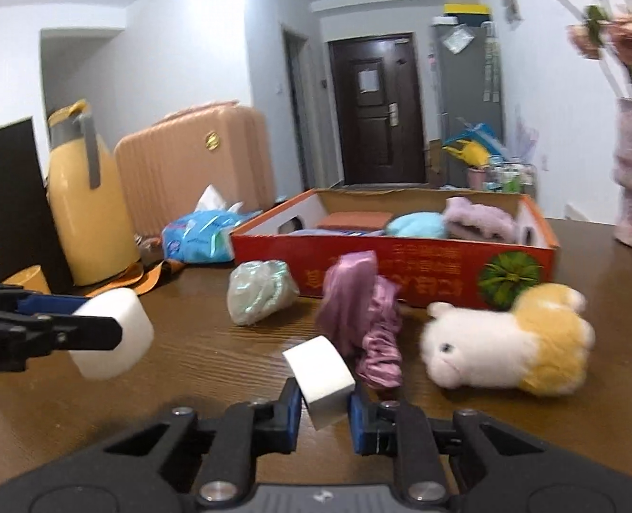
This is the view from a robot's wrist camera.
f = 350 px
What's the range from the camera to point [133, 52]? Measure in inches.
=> Looks like 108.5 in.
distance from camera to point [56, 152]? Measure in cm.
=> Maybe 46.2 cm.
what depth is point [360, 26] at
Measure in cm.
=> I'd say 400.1 cm.
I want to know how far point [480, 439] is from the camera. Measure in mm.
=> I'd estimate 67 mm.
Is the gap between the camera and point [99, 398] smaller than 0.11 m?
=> No.
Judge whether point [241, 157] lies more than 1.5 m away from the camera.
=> No.
